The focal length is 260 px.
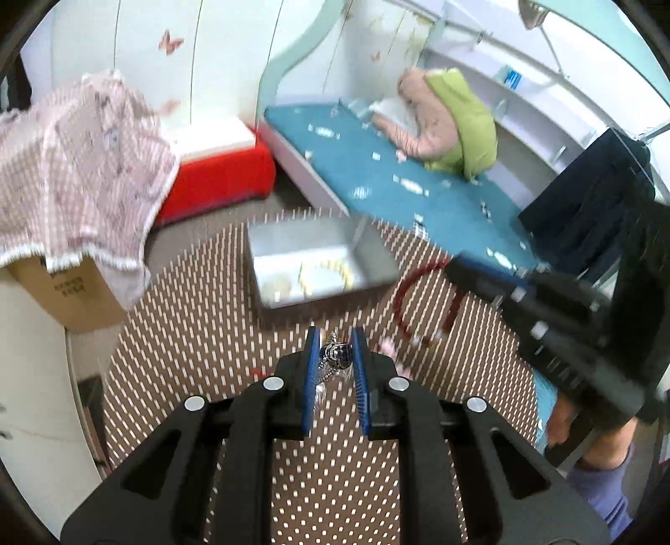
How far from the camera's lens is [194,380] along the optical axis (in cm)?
21.6

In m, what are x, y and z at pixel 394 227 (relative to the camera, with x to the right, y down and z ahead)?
(0.099, -0.071, 0.418)

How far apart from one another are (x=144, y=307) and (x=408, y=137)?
134.1cm

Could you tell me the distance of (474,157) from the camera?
1.111 m

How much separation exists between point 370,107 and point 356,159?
47.6cm

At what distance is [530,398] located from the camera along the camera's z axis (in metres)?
0.282

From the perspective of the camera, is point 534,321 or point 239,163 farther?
point 239,163

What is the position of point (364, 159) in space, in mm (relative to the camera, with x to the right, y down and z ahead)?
(132, -496, 1079)

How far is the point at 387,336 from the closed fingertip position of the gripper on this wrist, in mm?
186

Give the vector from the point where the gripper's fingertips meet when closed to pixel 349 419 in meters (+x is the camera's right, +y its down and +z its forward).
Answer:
(0.015, 0.118, 0.103)

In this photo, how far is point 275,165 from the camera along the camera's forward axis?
1309mm

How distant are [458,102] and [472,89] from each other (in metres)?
0.458

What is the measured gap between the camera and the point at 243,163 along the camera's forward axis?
1104 millimetres

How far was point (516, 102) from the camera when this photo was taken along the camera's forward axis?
1.002 meters

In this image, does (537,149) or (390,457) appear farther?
(537,149)

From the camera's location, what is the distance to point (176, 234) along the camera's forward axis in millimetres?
1112

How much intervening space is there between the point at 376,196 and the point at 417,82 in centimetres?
77.8

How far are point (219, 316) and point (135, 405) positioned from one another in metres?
0.145

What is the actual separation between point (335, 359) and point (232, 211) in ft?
4.380

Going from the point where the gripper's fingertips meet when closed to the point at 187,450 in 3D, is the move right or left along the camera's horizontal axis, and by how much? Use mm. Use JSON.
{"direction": "left", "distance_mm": 40}

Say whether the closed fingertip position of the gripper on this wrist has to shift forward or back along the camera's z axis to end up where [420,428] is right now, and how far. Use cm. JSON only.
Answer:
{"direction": "back", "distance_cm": 7.1}

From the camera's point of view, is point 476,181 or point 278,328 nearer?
point 278,328

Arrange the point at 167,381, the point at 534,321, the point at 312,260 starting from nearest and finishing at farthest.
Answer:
the point at 534,321
the point at 167,381
the point at 312,260

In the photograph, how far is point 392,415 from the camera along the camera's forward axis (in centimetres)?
7.1

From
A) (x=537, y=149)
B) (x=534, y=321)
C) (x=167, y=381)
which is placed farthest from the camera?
(x=537, y=149)

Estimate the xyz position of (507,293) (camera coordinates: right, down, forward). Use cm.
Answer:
(8.7, 1.2, 10.9)

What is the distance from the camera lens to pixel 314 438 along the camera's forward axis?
0.213 metres
